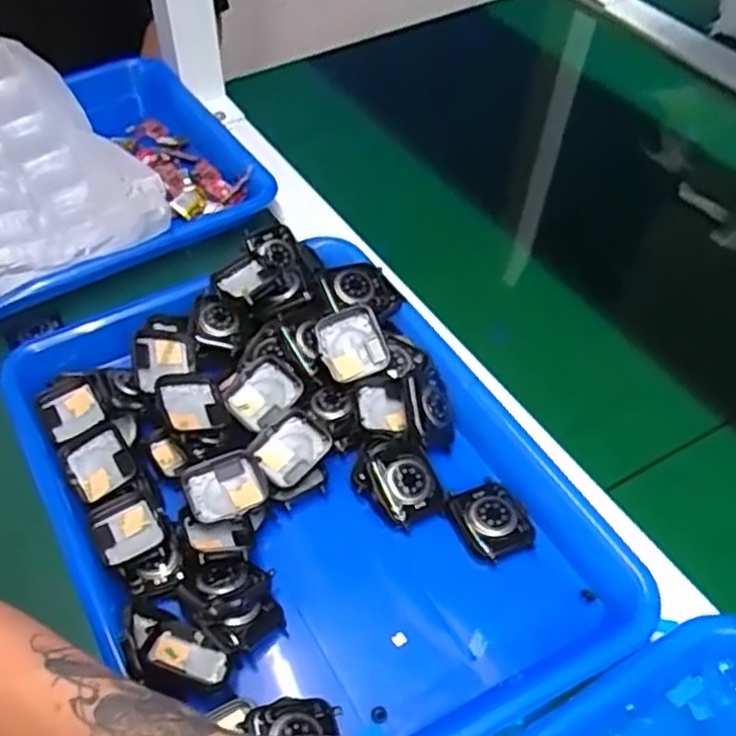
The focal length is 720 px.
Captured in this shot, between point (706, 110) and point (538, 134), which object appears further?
point (538, 134)

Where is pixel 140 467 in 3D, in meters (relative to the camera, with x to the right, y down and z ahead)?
(-0.128, 0.058, 0.390)

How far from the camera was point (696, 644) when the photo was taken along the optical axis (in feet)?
1.074

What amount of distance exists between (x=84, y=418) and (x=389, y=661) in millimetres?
230

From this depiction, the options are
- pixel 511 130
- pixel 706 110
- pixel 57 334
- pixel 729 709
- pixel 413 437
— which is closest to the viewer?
pixel 729 709

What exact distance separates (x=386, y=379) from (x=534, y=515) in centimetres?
11.4

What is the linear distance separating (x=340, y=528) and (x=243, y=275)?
181mm

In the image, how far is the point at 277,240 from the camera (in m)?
0.486

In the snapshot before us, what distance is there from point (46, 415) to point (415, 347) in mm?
224

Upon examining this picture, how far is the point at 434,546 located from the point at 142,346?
20.8 centimetres

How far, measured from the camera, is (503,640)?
34.5cm

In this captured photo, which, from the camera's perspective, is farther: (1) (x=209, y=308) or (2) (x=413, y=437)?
(1) (x=209, y=308)

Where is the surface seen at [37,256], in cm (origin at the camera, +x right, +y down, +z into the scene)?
(-21.6, -6.8, 47.1)

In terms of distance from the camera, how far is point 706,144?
2.566ft

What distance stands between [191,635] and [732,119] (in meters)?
0.707

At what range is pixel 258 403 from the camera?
425mm

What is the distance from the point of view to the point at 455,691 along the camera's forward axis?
325mm

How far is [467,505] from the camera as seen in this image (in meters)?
0.388

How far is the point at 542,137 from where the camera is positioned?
37.09 inches

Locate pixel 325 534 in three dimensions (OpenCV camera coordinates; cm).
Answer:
(-2.4, 9.5, 38.8)

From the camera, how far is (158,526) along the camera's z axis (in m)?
0.367

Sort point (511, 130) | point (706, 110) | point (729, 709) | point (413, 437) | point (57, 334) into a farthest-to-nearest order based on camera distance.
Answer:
1. point (511, 130)
2. point (706, 110)
3. point (57, 334)
4. point (413, 437)
5. point (729, 709)
